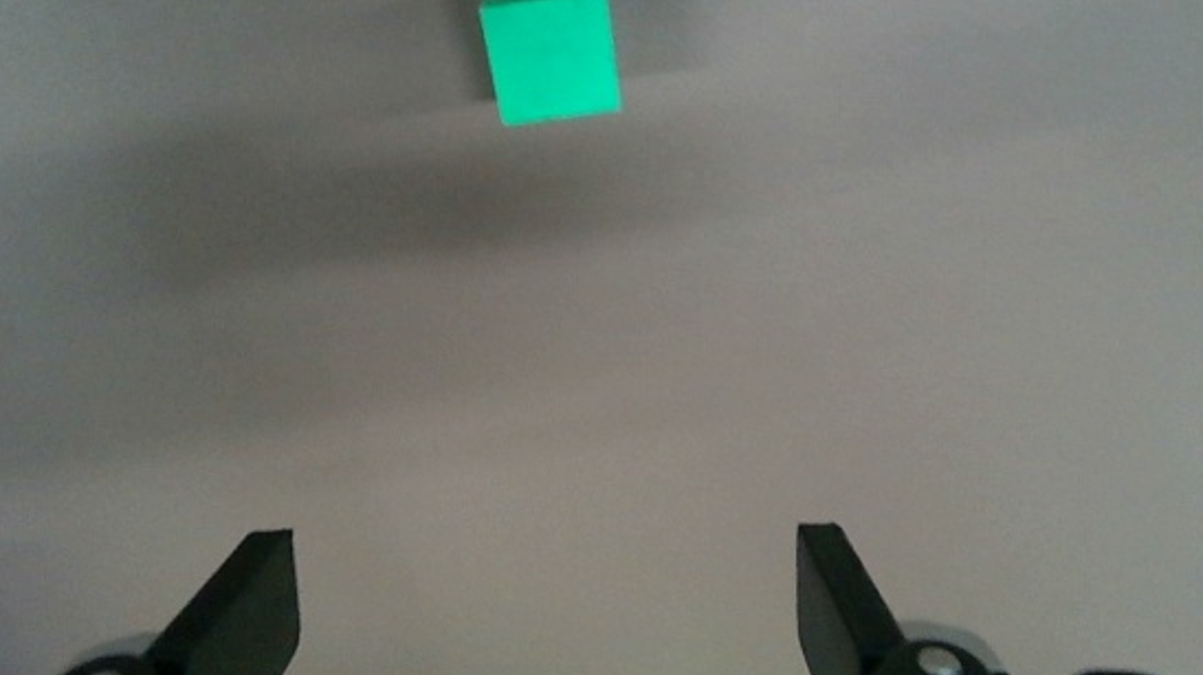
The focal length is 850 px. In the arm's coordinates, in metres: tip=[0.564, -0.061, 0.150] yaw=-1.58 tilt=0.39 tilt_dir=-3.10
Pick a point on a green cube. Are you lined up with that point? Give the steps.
Green cube: pixel (546, 25)
Spot straight below the gripper: (557, 193)
Error right in the image ≈ -0.001 m
Error up in the image ≈ 0.069 m
Image right, in the arm's axes = (cos(yaw), sin(yaw)) = (cos(-1.58), sin(-1.58)) = (-0.009, -1.000)
Image up, in the arm's axes = (-sin(yaw), cos(yaw)) = (1.000, -0.009)
Move = error right × image right + error up × image up = -0.001 × (-0.009, -1.000) + 0.069 × (1.000, -0.009) = (0.069, 0.000) m
Goal = tip + move = (0.564, -0.061) + (0.069, 0.000) = (0.633, -0.061) m
Length of the move = √(0.069² + 0.000²) = 0.069 m
Lined up (within 0.02 m)? 0.069 ≥ 0.02, so no
